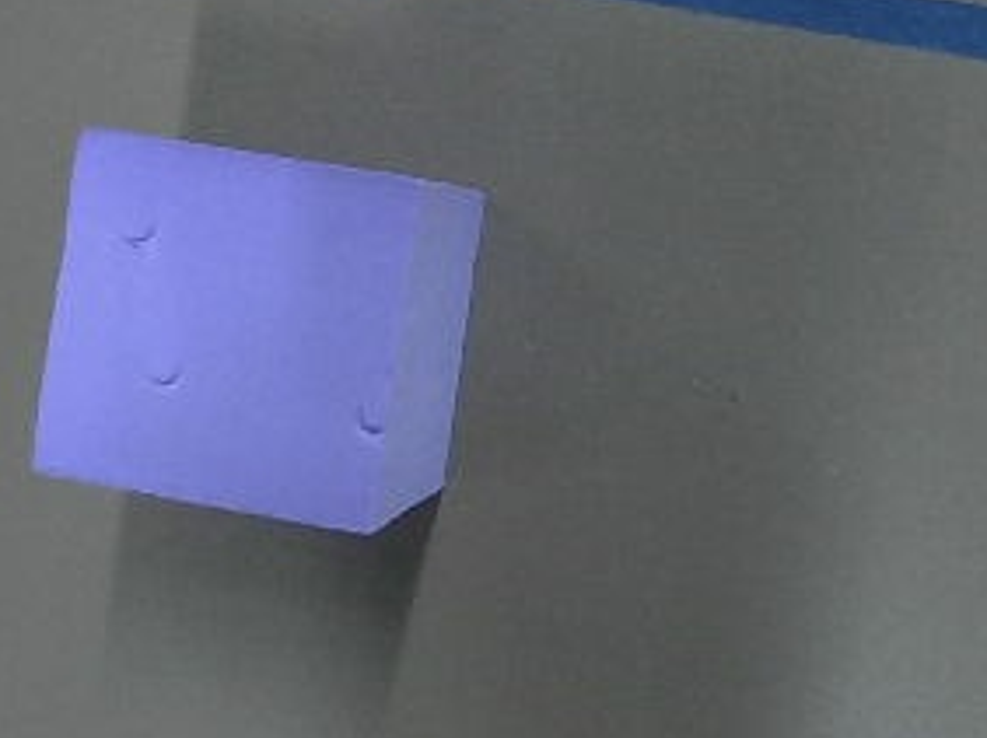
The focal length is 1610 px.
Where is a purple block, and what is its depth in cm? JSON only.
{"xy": [260, 309], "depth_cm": 27.3}
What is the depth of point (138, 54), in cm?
34.0
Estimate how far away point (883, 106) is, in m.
0.313
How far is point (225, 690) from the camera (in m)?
0.339
